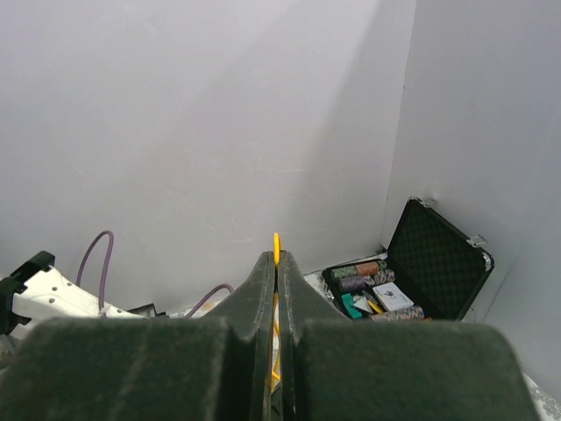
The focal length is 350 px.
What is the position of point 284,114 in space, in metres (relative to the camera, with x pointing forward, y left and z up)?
(0.821, -0.009, 0.238)

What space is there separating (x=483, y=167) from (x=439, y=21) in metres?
0.35

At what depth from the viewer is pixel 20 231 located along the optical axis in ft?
2.34

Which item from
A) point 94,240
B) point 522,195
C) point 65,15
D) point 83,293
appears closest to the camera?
point 83,293

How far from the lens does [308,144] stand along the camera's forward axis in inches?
34.87

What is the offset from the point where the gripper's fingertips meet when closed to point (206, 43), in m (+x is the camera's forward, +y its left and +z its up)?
(0.536, 0.148, 0.361)

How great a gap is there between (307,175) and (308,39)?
1.085ft

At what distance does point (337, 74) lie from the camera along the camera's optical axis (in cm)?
82.5

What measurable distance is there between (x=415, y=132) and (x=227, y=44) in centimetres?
53.6

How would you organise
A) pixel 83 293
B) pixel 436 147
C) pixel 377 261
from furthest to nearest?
pixel 377 261
pixel 436 147
pixel 83 293

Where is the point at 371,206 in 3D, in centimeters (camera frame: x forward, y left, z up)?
(107.9, -28.3, 2.4)

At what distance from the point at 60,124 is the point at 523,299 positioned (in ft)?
3.32

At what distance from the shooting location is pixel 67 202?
2.375ft

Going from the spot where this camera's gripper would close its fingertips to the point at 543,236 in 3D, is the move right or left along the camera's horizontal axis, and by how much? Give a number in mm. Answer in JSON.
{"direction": "right", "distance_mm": 521}

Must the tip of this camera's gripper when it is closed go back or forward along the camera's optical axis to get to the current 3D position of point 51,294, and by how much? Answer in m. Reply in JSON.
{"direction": "forward", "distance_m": 0.338}

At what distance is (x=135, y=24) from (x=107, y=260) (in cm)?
51.5

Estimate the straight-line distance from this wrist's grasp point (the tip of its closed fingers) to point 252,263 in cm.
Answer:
86.2

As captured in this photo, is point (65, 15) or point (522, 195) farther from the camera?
point (522, 195)

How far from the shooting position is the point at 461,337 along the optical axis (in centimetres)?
3.3

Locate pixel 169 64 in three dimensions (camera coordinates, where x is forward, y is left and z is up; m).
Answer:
(0.677, 0.220, 0.297)

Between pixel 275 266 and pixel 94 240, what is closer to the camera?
pixel 275 266

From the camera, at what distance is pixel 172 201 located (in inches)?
32.08

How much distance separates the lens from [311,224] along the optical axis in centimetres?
101.5

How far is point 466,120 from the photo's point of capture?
77.5 cm

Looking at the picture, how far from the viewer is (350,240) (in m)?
1.11

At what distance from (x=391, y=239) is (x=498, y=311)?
1.066 feet

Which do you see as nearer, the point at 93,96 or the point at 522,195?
the point at 93,96
